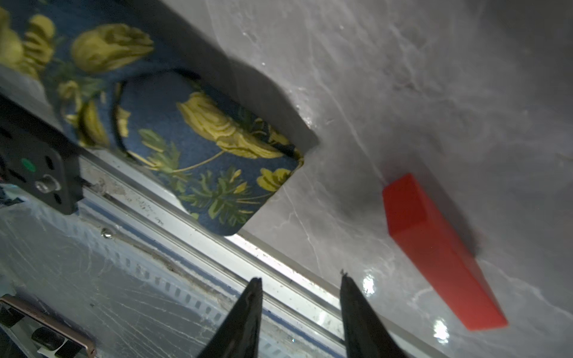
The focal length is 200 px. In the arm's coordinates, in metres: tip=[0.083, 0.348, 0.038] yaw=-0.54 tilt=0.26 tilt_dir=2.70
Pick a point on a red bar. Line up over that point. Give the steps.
Red bar: at (434, 248)
Where the gripper would land: (309, 235)
Offset right in the picture ≈ 0.052 m
Offset up in the picture ≈ 0.032 m (measured parallel to the ground, though from here the point appears below the landing spot)
Picture right, in the arm's axes = (cos(yaw), sin(yaw)) = (cos(-0.54), sin(-0.54)) = (0.858, -0.514)
Picture up, in the arm's axes = (-sin(yaw), cos(yaw)) = (0.514, 0.858)
Move = offset right × picture right + offset up × picture up = 0.052 × (0.858, -0.514) + 0.032 × (0.514, 0.858) = (0.061, 0.001) m
Target = tip + move = (0.083, 0.348) + (0.061, 0.001) = (0.144, 0.349) m
Distance to move = √(0.061² + 0.001²) = 0.061 m
Lined up to begin with (within 0.02 m)? 0.061 ≥ 0.02, so no
